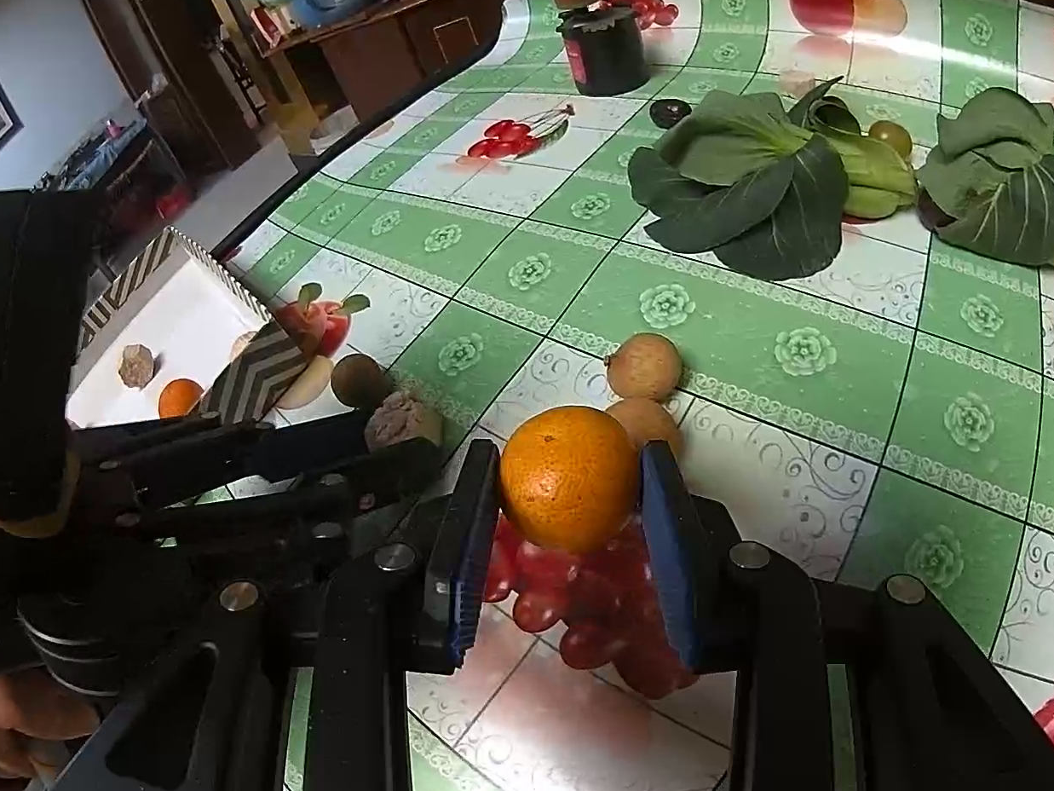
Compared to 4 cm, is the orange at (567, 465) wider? no
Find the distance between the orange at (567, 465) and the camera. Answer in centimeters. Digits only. 10.4
